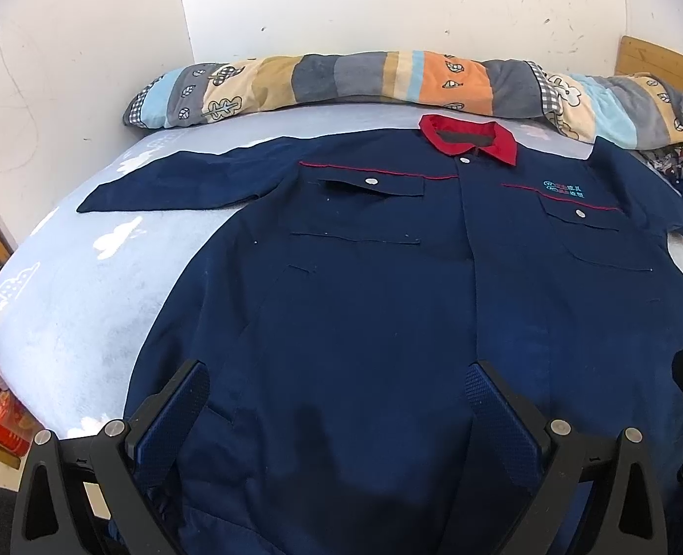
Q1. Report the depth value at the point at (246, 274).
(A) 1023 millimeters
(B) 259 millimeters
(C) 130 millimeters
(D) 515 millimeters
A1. (B)

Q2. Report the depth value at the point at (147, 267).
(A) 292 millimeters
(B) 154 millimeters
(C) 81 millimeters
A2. (A)

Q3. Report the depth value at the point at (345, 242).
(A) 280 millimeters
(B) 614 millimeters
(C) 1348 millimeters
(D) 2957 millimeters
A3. (A)

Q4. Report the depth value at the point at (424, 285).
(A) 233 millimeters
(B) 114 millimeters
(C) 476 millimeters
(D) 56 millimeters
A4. (A)

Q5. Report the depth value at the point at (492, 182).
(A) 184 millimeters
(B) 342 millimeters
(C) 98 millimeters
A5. (B)

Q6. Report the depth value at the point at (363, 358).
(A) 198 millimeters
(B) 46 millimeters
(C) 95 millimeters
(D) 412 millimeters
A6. (A)

